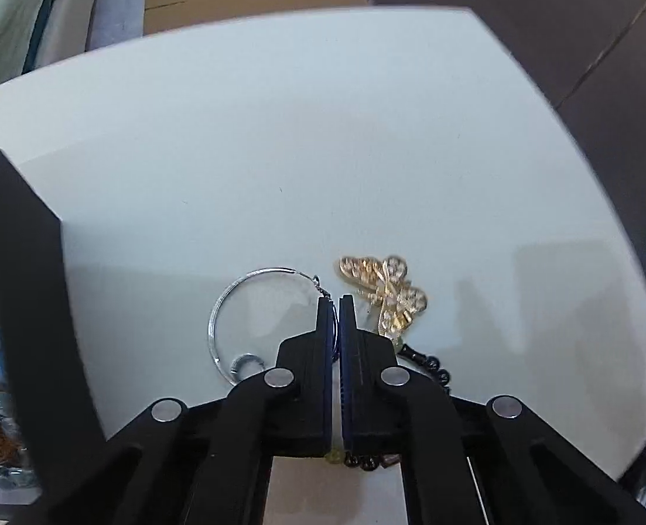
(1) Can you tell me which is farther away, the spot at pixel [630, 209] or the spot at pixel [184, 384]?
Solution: The spot at pixel [630, 209].
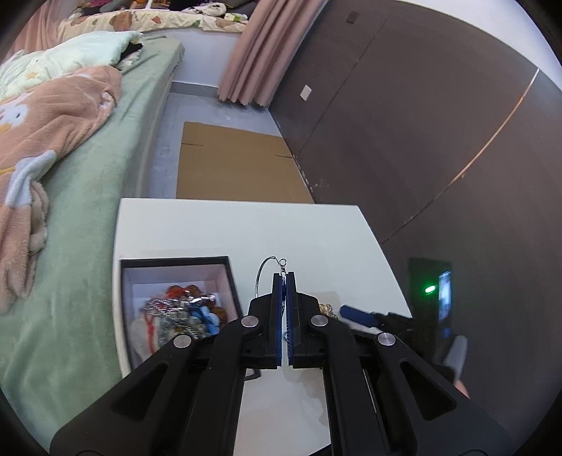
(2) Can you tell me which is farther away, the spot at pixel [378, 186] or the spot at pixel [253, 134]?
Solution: The spot at pixel [253, 134].
